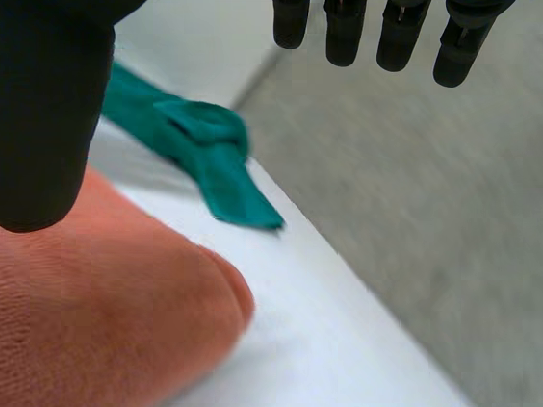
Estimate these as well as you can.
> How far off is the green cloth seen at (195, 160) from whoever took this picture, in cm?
51 centimeters
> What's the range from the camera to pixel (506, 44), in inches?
24 inches
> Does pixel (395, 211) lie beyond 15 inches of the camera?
Yes
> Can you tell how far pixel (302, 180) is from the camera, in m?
0.79 meters
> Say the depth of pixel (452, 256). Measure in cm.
61 centimeters
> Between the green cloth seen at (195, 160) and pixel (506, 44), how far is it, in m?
0.54 meters
